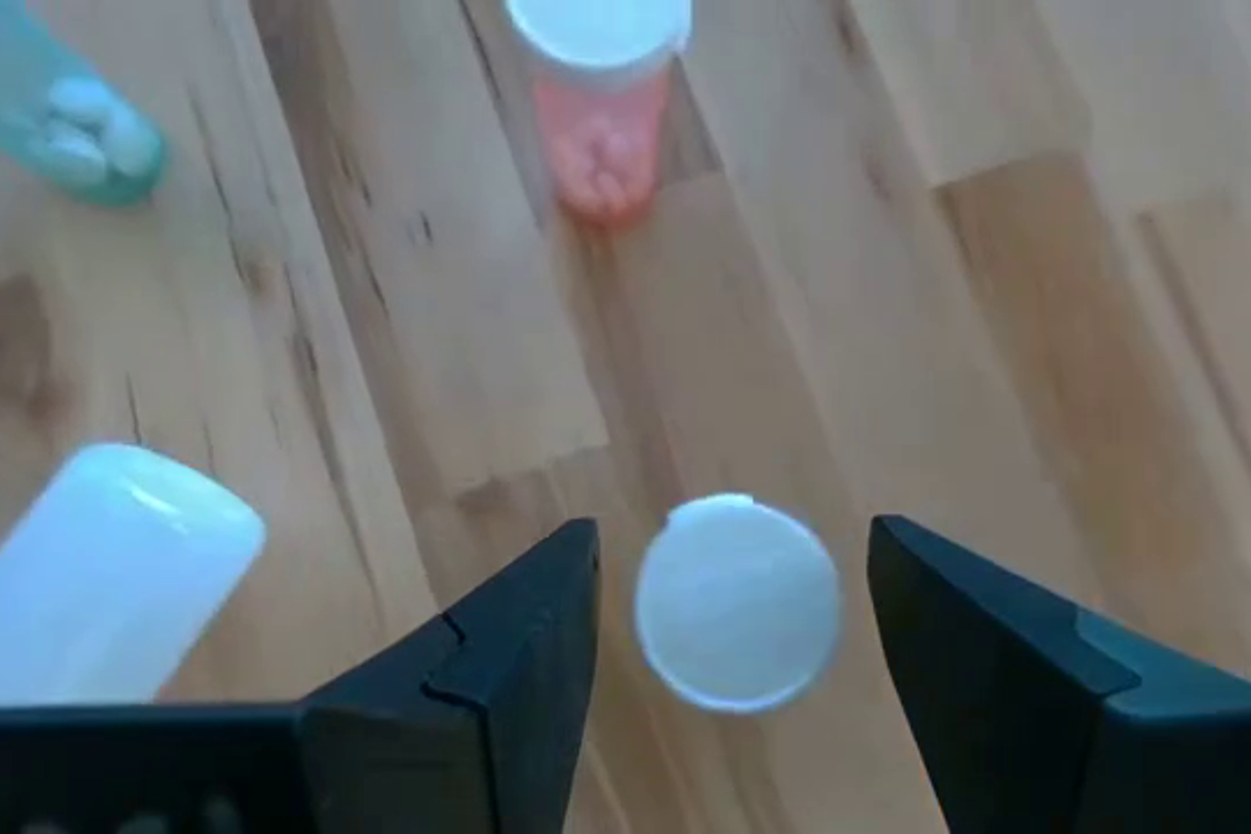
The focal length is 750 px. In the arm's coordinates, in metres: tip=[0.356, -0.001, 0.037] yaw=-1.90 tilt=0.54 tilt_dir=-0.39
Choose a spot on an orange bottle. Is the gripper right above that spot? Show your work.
Orange bottle: at (598, 93)
Going straight down, the gripper lands at: (749, 547)
Error right in the image ≈ -0.023 m
Error up in the image ≈ 0.067 m
Image right, in the arm's axes = (cos(yaw), sin(yaw)) = (cos(-1.90), sin(-1.90)) = (-0.323, -0.946)
Image up, in the arm's axes = (-sin(yaw), cos(yaw)) = (0.946, -0.323)
Move = error right × image right + error up × image up = -0.023 × (-0.323, -0.946) + 0.067 × (0.946, -0.323) = (0.071, 0.000) m
Goal = tip + move = (0.356, -0.001) + (0.071, 0.000) = (0.427, -0.001) m
Distance to move = √(0.071² + 0.000²) = 0.071 m
Lined up (within 0.02 m)? 0.071 ≥ 0.02, so no
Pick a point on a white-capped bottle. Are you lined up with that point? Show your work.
White-capped bottle: at (735, 596)
Going straight down, the gripper lands at: (749, 547)
Error right in the image ≈ -0.003 m
Error up in the image ≈ -0.005 m
Image right, in the arm's axes = (cos(yaw), sin(yaw)) = (cos(-1.90), sin(-1.90)) = (-0.323, -0.946)
Image up, in the arm's axes = (-sin(yaw), cos(yaw)) = (0.946, -0.323)
Move = error right × image right + error up × image up = -0.003 × (-0.323, -0.946) + (-0.005) × (0.946, -0.323) = (-0.004, 0.004) m
Goal = tip + move = (0.356, -0.001) + (-0.004, 0.004) = (0.352, 0.003) m
Distance to move = √((-0.004)² + 0.004²) = 0.006 m
Lined up (within 0.02 m)? 0.006 < 0.02, so yes
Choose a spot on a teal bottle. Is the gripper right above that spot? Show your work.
Teal bottle: at (24, 93)
Going straight down, the gripper lands at: (749, 547)
Error right in the image ≈ -0.122 m
Error up in the image ≈ 0.077 m
Image right, in the arm's axes = (cos(yaw), sin(yaw)) = (cos(-1.90), sin(-1.90)) = (-0.323, -0.946)
Image up, in the arm's axes = (-sin(yaw), cos(yaw)) = (0.946, -0.323)
Move = error right × image right + error up × image up = -0.122 × (-0.323, -0.946) + 0.077 × (0.946, -0.323) = (0.112, 0.091) m
Goal = tip + move = (0.356, -0.001) + (0.112, 0.091) = (0.468, 0.090) m
Distance to move = √(0.112² + 0.091²) = 0.144 m
Lined up (within 0.02 m)? 0.144 ≥ 0.02, so no
